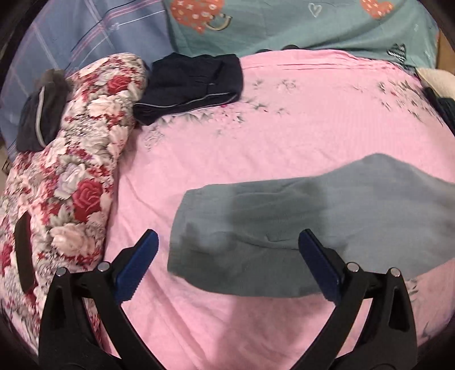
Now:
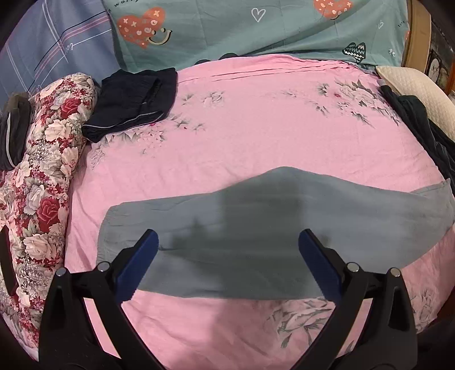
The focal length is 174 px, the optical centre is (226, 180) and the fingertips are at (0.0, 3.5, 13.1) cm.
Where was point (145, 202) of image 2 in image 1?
[238, 184]
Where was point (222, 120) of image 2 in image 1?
[304, 106]
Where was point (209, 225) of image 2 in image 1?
[317, 210]
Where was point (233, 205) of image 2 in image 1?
[342, 189]
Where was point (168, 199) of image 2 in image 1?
[268, 182]
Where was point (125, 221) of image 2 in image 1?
[215, 207]
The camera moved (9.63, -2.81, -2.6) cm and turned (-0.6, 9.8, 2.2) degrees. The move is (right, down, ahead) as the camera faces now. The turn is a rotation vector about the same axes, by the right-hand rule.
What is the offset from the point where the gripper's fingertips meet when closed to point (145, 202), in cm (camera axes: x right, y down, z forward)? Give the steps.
Match in image 1: (238, 184)
Lens distortion: too large to triangulate
Depth by eye ≈ 23.3 cm
Right of the camera ≈ -11.9 cm
Down from the camera ≈ 3.1 cm
Offset = (right, down, depth) − fingertips = (-11.9, 3.1, 23.3) − (0.0, 3.5, 13.1) = (-11.9, -0.4, 10.2) cm
If I closed now, would that point be between the fingertips? no
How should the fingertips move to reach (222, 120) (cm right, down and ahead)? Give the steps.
Match in image 1: (304, 106)
Lens distortion: too large to triangulate
Depth by eye ≈ 32.2 cm
Right of the camera ≈ -0.9 cm
Down from the camera ≈ -11.5 cm
Offset = (right, down, depth) − fingertips = (-0.9, -11.5, 32.2) − (0.0, 3.5, 13.1) = (-0.9, -15.0, 19.1) cm
If I closed now, would that point be between the fingertips? no
